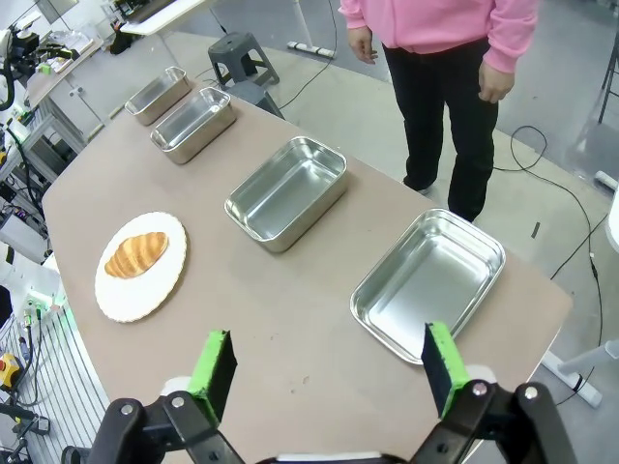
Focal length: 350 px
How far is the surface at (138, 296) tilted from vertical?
84 deg
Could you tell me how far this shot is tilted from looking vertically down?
34 deg
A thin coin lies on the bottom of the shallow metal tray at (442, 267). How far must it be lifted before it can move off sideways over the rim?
0.051 m
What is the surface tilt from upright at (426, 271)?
88 deg
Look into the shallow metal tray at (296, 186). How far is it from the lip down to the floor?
0.052 m
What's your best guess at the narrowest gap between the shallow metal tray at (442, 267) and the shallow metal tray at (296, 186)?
0.126 m
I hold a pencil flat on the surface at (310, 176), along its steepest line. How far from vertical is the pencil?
87 deg
